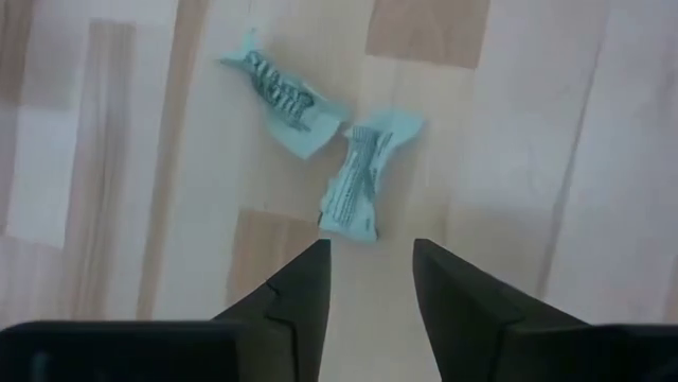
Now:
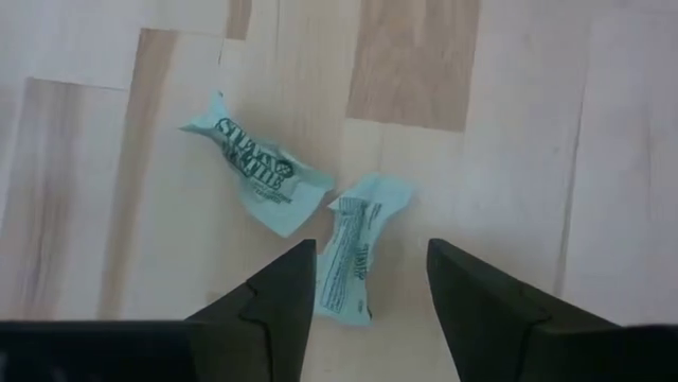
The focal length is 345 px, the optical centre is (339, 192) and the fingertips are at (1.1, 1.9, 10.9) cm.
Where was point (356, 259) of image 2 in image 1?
[366, 181]
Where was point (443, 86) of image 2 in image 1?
[459, 24]
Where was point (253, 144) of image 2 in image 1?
[278, 75]
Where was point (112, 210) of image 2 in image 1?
[161, 136]
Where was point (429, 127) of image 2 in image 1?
[442, 64]
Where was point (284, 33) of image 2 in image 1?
out of view
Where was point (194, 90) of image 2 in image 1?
[229, 27]
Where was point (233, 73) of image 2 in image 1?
[264, 11]
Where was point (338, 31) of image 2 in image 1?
out of view
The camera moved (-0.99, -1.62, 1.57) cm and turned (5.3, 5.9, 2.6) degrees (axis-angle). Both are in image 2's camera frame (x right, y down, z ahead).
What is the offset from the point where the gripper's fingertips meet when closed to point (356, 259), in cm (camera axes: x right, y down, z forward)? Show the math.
In image 1: (366, 181)
Lens distortion: small
Without the rotation = (366, 181) rotated by (-5.3, -5.9, -2.6) degrees = (331, 213)
Parallax in y = 213 − 259 = -46 px
Pixels from centre = 213 − 192 = 21 px
Depth = (focal length × move down − pixels from centre × move ahead) ÷ parallax = (345 × (-1.62) − 21 × 1.57) ÷ (-46) = (-558.9 − 32.97) ÷ (-46) = -591.87 ÷ (-46) = 12.9 cm
Right of the camera = (x − centre x) × depth ÷ focal length = (356 − 339) × 12.9 ÷ 345 = 0.6 cm
Down from the camera = (y − centre y) × depth ÷ focal length = (259 − 192) × 12.9 ÷ 345 = 2.5 cm
Offset = (right, down, depth) − fingertips = (0.6, 2.5, 12.9) − (1.1, 1.9, 10.9) = (-0.5, 0.6, 2.0) cm
Would the fingertips close on that exact spot? no
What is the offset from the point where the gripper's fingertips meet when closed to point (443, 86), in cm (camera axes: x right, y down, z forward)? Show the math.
In image 1: (459, 24)
Lens distortion: small
Without the rotation = (459, 24) rotated by (-5.3, -5.9, -2.6) degrees = (410, 62)
Parallax in x = 410 − 443 = -33 px
Pixels from centre = 410 − 339 = 71 px
Depth = (focal length × move right − pixels from centre × move ahead) ÷ parallax = (345 × (-0.99) − 71 × 1.57) ÷ (-33) = (-341.55 − 111.47) ÷ (-33) = -453.02 ÷ (-33) = 13.7 cm
Right of the camera = (x − centre x) × depth ÷ focal length = (443 − 339) × 13.7 ÷ 345 = 4.1 cm
Down from the camera = (y − centre y) × depth ÷ focal length = (86 − 192) × 13.7 ÷ 345 = -4.2 cm
Offset = (right, down, depth) − fingertips = (4.1, -4.2, 13.7) − (1.1, 1.9, 10.9) = (3.0, -6.1, 2.8) cm
Would the fingertips close on that exact spot? no
